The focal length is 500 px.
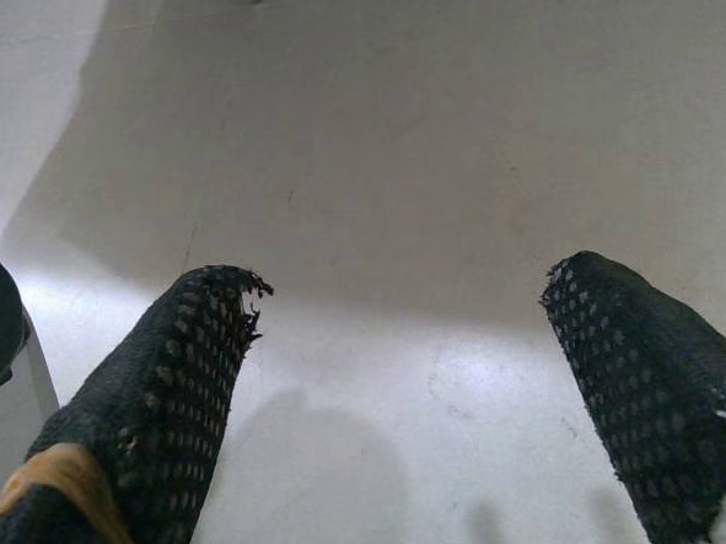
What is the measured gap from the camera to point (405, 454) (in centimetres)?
37.8

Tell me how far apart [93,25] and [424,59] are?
1.630 ft

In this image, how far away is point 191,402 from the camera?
0.226 ft

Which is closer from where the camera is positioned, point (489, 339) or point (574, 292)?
point (574, 292)

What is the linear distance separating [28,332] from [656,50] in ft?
1.68

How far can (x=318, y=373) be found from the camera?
422 mm

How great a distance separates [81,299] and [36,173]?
8.30 inches

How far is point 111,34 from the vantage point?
66.4 cm

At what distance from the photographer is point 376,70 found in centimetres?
50.2

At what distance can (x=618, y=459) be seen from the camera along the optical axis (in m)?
0.08

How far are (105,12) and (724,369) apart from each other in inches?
32.75

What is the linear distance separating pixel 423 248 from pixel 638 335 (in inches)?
14.06

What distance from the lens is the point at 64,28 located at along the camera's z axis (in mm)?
707

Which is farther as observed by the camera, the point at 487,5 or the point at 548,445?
the point at 487,5

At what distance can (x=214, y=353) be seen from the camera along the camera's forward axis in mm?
78

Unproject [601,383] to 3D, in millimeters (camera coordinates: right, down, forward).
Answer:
(39, 18, 81)

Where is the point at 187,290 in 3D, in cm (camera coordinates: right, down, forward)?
(-2.8, 0.3, 8.0)

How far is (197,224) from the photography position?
520mm

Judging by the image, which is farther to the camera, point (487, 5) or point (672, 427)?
point (487, 5)

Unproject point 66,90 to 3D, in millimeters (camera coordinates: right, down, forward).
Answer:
(-398, -244, 662)

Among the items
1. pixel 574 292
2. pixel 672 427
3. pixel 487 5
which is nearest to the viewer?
pixel 672 427

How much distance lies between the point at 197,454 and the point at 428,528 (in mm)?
335

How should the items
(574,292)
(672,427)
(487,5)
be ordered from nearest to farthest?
(672,427) → (574,292) → (487,5)
